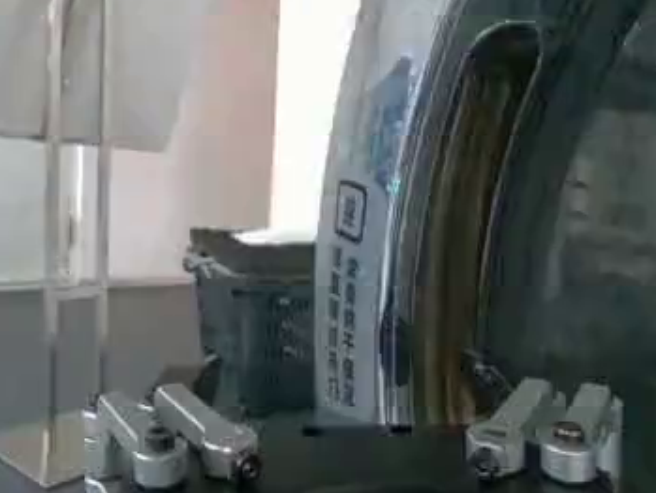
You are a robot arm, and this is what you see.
Point (171,262) sits 335cm from the camera.
In the real scene, point (94,46) and point (220,275) are separated by 56cm, point to point.
Point (46,123) is at a depth of 128cm.
Point (143,115) lies at roughly 142cm from the camera.
The camera sees point (220,275) at a depth of 142cm.
The depth of point (188,341) is 232cm.
